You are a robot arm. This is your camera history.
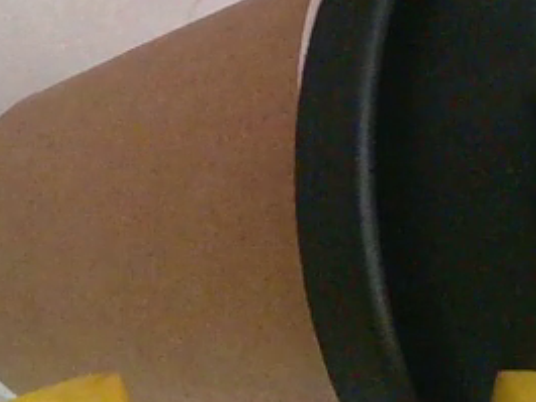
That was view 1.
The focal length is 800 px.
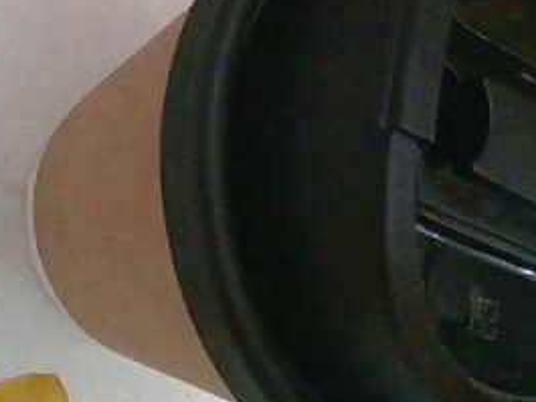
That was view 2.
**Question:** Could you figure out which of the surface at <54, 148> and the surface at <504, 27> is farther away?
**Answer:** Ranking the surface at <54, 148> and the surface at <504, 27> by depth, the farther comes out as the surface at <54, 148>.

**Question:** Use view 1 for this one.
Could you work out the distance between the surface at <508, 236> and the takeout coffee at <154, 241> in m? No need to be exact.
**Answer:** Straight-line distance, the surface at <508, 236> to the takeout coffee at <154, 241>: 0.05 meters.

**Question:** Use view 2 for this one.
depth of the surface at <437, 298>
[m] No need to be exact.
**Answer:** The distance between the lens and the surface at <437, 298> is 0.09 meters.

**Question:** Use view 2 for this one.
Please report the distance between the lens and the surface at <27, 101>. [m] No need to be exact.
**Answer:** As far as I can tell, the surface at <27, 101> is 0.17 meters from the camera.

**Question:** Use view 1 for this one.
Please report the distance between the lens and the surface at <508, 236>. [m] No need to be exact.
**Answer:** Measured from the camera, the surface at <508, 236> is 0.09 meters away.

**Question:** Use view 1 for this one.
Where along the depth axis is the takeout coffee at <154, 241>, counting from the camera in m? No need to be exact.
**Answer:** The depth of the takeout coffee at <154, 241> is 0.11 meters.

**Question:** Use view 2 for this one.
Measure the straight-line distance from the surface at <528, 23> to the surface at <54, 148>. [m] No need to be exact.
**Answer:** The 3D distance between the surface at <528, 23> and the surface at <54, 148> comes to 0.10 meters.

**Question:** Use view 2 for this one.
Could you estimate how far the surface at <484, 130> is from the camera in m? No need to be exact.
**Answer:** The z-distance from the camera to the surface at <484, 130> is 0.09 meters.

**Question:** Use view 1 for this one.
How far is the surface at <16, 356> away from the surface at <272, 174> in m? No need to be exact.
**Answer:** Between the surface at <16, 356> and the surface at <272, 174>, the distance is 0.07 meters.

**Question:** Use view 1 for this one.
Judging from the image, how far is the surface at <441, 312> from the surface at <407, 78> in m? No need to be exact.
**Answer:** A straight line from the surface at <441, 312> to the surface at <407, 78> would be 0.03 meters long.

